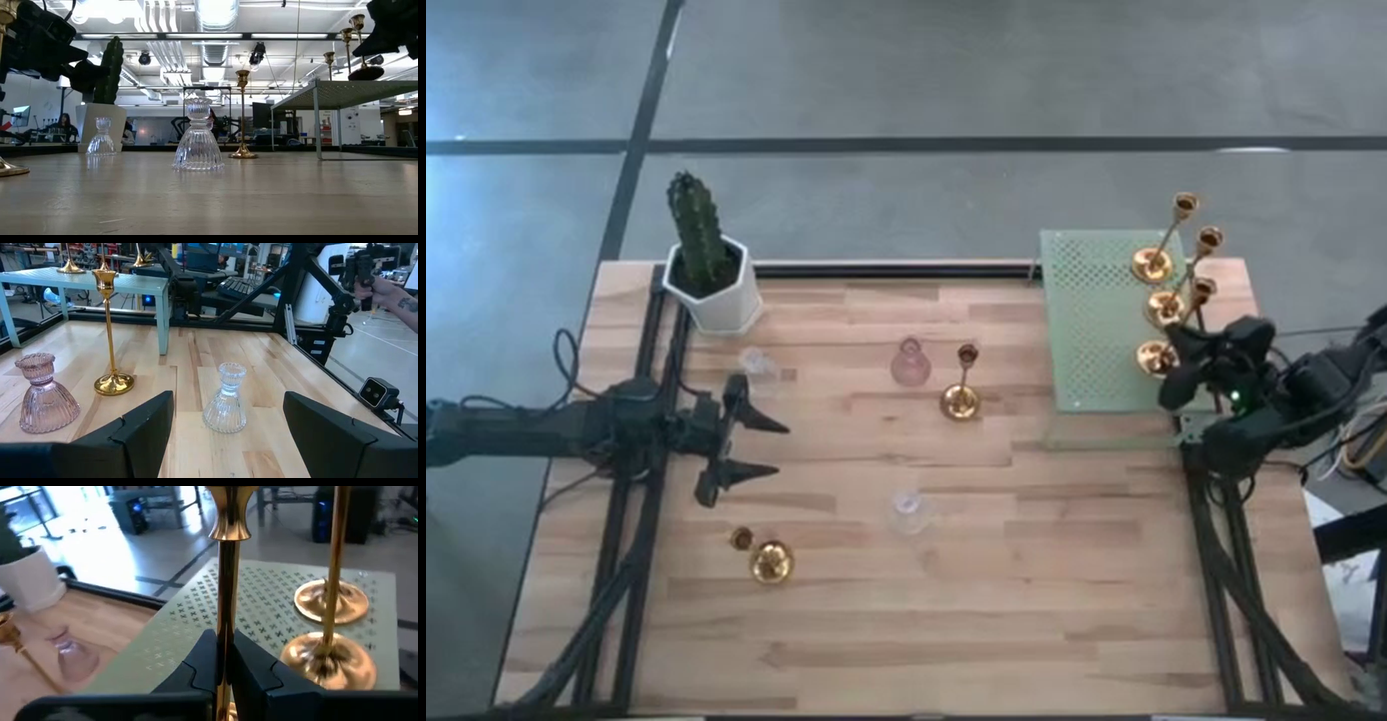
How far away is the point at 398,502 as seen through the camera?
2.60 metres

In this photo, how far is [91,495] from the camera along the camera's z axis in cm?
430.9

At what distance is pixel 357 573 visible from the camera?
288mm

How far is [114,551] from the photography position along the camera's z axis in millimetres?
3173

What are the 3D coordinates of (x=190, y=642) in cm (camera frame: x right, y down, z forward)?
(-1.8, 3.9, 24.4)

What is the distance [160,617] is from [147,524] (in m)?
3.60

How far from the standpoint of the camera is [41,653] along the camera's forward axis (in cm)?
49.9

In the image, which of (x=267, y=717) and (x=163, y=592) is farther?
(x=163, y=592)

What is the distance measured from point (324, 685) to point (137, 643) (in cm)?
17.6

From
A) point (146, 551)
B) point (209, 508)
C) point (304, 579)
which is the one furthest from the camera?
point (209, 508)

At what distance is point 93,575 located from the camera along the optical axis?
270.5cm

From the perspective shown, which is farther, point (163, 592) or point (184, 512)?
point (184, 512)

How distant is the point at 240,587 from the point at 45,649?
44.7 cm

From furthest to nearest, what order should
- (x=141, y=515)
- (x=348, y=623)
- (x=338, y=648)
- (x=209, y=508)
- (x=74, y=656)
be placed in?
1. (x=209, y=508)
2. (x=141, y=515)
3. (x=74, y=656)
4. (x=348, y=623)
5. (x=338, y=648)

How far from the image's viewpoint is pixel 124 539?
3470mm

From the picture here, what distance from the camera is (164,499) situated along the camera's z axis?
352.6 cm

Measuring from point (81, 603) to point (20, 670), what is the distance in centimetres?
21.1

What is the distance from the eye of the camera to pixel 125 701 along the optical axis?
0.110 ft

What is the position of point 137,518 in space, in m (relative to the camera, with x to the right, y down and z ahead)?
(-1.017, -1.198, 3.440)

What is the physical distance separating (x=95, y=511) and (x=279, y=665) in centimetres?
516.8

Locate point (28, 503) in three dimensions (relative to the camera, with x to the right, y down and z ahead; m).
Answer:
(-2.932, -1.631, 3.872)

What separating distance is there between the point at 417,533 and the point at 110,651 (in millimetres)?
2872
